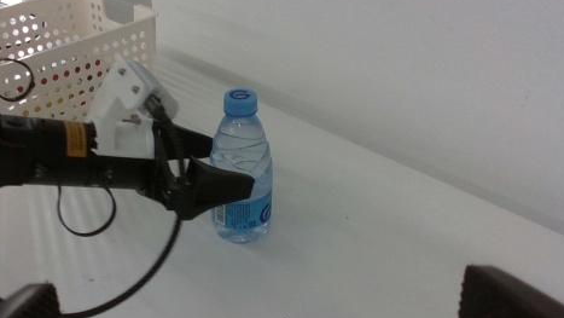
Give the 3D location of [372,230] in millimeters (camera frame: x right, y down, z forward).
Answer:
(99, 78, 605)

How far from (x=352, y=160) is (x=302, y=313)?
264mm

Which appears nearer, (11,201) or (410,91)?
(11,201)

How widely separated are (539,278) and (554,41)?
9.65 inches

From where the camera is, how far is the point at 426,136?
2.456ft

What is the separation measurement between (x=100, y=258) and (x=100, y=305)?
6.9 centimetres

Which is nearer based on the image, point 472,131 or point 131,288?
point 131,288

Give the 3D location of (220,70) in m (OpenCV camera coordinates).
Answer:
(-0.110, -0.158, 0.978)

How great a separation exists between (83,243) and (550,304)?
53.9 cm

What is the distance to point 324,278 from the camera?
0.539 m

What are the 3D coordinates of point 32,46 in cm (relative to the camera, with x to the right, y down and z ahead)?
(-38.3, -17.3, 81.8)

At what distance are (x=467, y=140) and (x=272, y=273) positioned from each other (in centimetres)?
32.7

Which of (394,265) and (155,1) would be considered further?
(155,1)

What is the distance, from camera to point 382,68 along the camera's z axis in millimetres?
753

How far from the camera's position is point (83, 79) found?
71.4cm

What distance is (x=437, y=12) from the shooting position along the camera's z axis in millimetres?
672

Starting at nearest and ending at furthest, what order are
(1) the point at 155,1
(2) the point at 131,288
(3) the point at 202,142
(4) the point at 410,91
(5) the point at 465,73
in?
(2) the point at 131,288 → (3) the point at 202,142 → (5) the point at 465,73 → (4) the point at 410,91 → (1) the point at 155,1

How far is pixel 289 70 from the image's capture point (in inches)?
33.99

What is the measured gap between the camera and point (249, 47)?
2.971ft

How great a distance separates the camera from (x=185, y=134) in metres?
0.548

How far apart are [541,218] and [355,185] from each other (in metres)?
0.228

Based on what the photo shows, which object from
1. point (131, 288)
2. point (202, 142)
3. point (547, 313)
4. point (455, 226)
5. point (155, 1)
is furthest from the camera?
point (155, 1)

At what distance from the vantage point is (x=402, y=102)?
75.2cm
